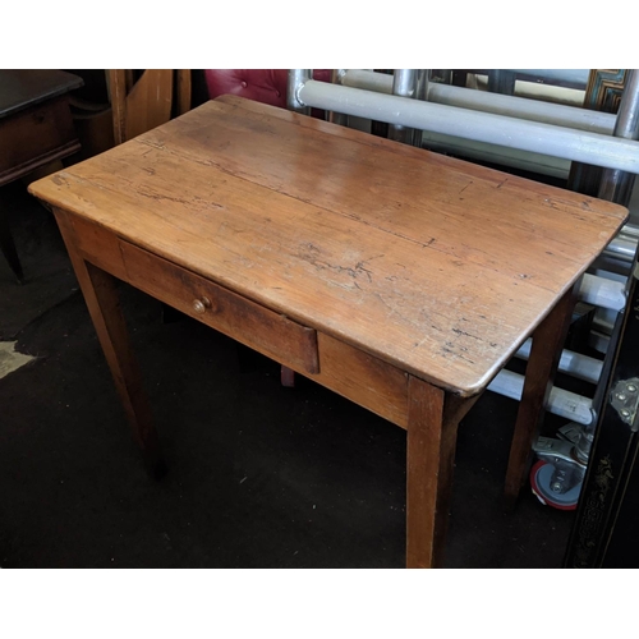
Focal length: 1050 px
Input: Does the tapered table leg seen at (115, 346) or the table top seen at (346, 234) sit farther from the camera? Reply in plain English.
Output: The tapered table leg is more distant.
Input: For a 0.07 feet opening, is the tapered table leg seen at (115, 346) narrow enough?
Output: no
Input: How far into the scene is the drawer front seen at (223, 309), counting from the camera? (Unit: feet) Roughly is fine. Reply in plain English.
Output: 6 feet from the camera.
